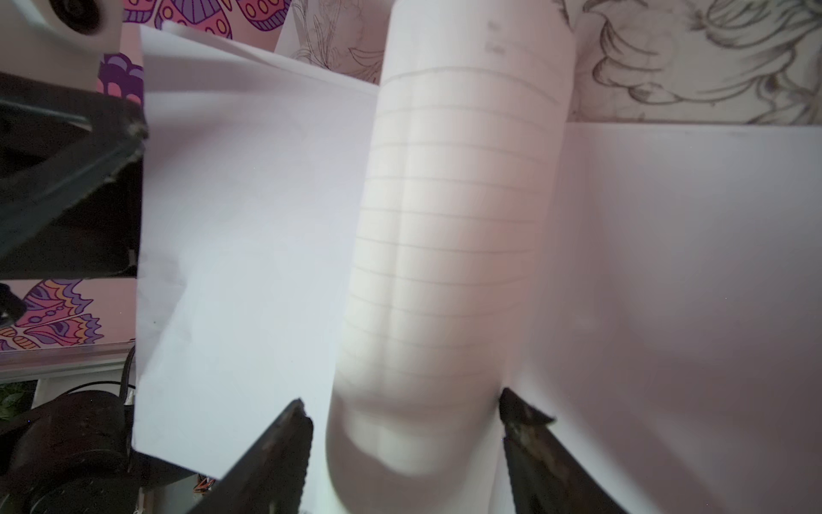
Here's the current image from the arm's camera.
Am I to the right of the lined page, meaning I should slide left?
=> no
Compute the distance along the gripper's forward axis from the finger tips to the lined page.
=> 2.2 centimetres
To line the tool tip up with the lined page, do you move up or down in the image?
=> up
